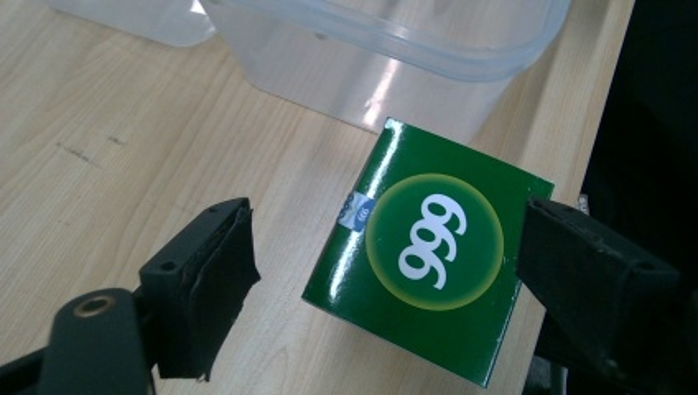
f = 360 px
A gripper closing on the green box at (414, 277) needs an opening of about 3 inches.
